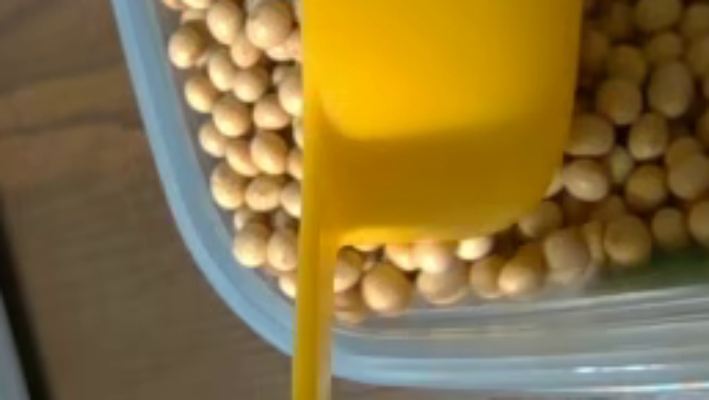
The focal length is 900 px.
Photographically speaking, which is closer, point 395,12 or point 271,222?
point 395,12

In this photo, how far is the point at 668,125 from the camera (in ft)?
0.425

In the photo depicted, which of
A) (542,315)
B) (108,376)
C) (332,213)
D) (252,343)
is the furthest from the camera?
(108,376)

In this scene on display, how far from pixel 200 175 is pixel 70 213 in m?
0.143

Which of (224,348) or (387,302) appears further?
(224,348)

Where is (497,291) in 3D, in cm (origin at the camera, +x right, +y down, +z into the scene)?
(2.1, 1.3, 13.3)

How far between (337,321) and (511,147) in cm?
4.3

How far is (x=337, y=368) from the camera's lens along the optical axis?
138 mm

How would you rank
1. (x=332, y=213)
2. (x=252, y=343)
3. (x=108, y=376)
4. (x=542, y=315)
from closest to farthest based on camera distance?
(x=332, y=213) → (x=542, y=315) → (x=252, y=343) → (x=108, y=376)

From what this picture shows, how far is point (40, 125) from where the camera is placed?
0.274 meters

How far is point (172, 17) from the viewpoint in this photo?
14.7 cm

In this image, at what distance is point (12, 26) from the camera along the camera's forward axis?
0.897ft

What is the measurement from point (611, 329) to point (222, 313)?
0.476 feet

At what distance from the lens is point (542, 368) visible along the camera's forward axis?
126 millimetres

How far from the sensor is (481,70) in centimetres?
10.9

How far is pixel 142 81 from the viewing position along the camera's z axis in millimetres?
148

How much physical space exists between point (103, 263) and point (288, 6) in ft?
0.505

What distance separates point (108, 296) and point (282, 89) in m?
0.153

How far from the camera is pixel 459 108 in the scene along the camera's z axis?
4.31 inches

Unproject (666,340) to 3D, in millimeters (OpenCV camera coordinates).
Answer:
(40, 18, 118)

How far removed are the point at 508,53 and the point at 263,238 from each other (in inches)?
2.09

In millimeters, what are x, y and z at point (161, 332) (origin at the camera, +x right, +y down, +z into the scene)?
(-58, 39, 262)

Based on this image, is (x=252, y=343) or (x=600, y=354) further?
(x=252, y=343)
